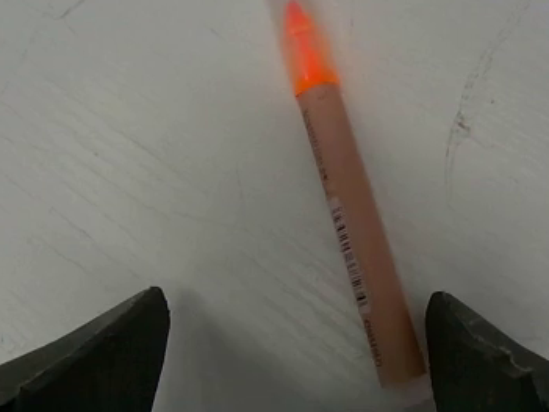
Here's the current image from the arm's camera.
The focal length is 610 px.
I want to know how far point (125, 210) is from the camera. Looks like 0.171 m.
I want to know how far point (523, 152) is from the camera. Looks like 0.150 m.
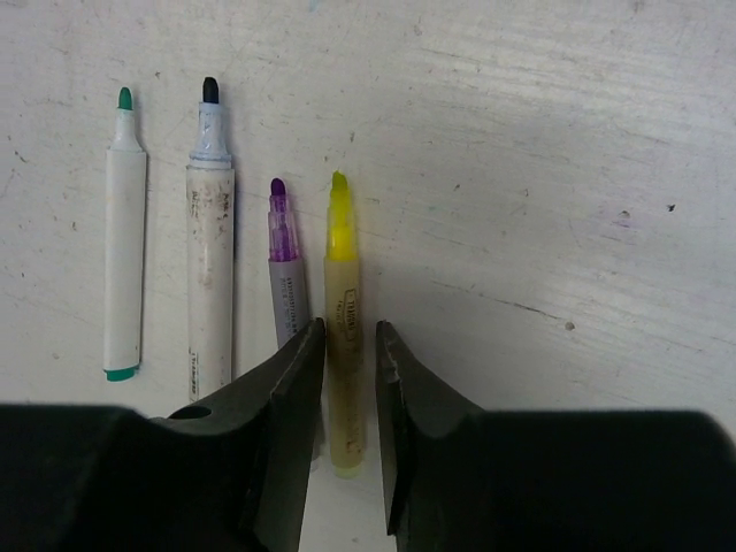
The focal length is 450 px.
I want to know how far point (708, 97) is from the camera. Looks like 0.107 m.
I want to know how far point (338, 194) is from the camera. Looks like 0.136 m.
